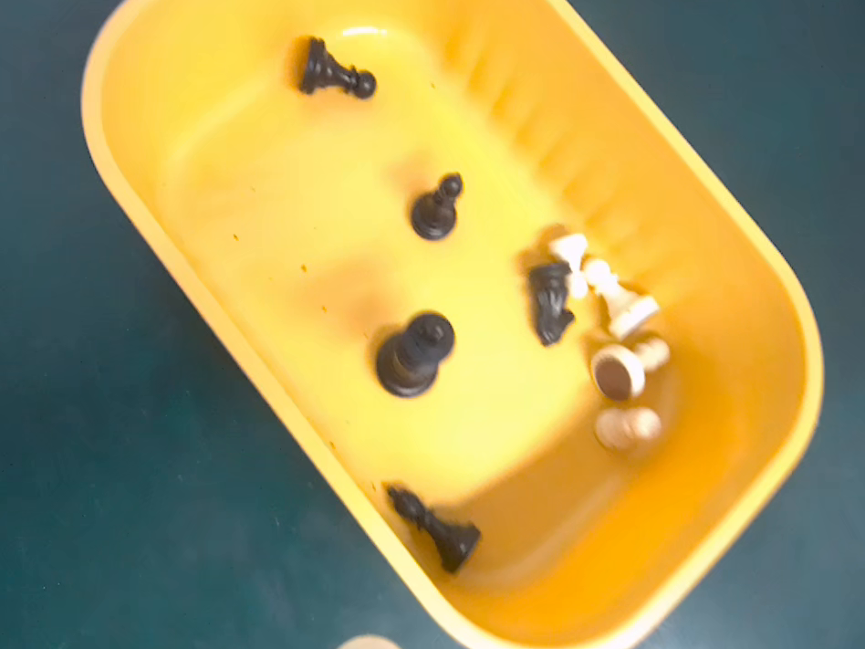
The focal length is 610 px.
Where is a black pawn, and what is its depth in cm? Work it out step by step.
Pixel: (327, 73)
Endpoints: (305, 64), (375, 80)
Apparent size = √((375 - 305)² + (80 - 64)²) = 72 px
Real size ≈ 3.0 cm
Distance from the camera = focal length × real size / apparent size = 610 × 3.0 / 72 = 25.4 cm
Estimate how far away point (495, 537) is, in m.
0.237
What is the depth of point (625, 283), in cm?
25.5
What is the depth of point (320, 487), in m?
0.238
